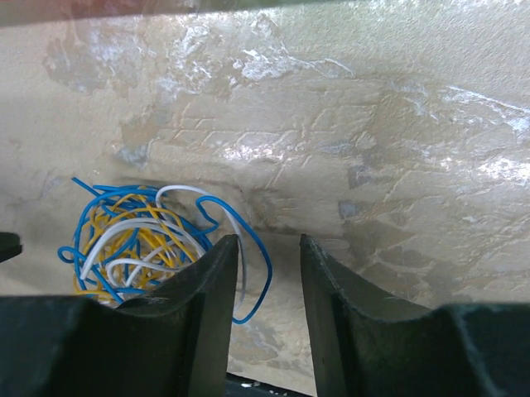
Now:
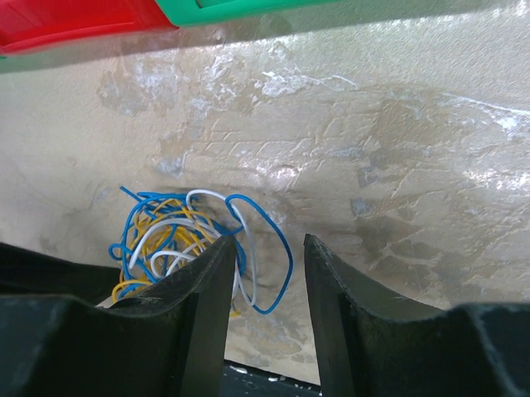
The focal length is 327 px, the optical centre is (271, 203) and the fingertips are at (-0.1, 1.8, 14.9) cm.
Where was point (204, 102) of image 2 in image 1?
[173, 83]
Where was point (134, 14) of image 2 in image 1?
out of view
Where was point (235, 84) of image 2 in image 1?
[210, 63]
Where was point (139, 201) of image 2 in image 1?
[96, 195]
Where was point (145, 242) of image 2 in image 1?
[102, 244]
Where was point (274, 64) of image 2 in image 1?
[257, 41]
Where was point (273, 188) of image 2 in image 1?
[252, 184]
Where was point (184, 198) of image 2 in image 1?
[150, 194]
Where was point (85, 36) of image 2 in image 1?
out of view
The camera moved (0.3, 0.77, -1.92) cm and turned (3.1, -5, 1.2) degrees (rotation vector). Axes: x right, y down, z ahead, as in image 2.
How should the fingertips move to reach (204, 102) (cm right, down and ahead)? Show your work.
In image 1: (173, 83)
Lens distortion: small
With the camera's turn undone = (173, 83) rotated by (-3.1, 5, -1.2) degrees = (203, 107)
Parallax in y = 107 - 102 = 5 px, too small to triangulate
Depth ~ 17.0 cm
Right of the camera = (x - centre x) * depth / focal length = (204 - 271) * 17.0 / 327 = -3.5 cm
Down from the camera = (y - centre y) * depth / focal length = (102 - 203) * 17.0 / 327 = -5.3 cm
From the fingertips = (right, down, depth) - fingertips = (-3.5, -5.3, 17.0) - (-0.1, 1.8, 14.9) = (-3.4, -7.1, 2.1) cm
Between the fingers? no
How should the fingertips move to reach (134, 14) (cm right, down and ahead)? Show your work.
In image 1: out of view, so can't triangulate
Depth ~ 12.9 cm
Right of the camera ~ -5.5 cm
Down from the camera ~ -7.6 cm
From the fingertips = (right, down, depth) - fingertips = (-5.5, -7.6, 12.9) - (-0.1, 1.8, 14.9) = (-5.4, -9.4, -2.0) cm
Between the fingers? no
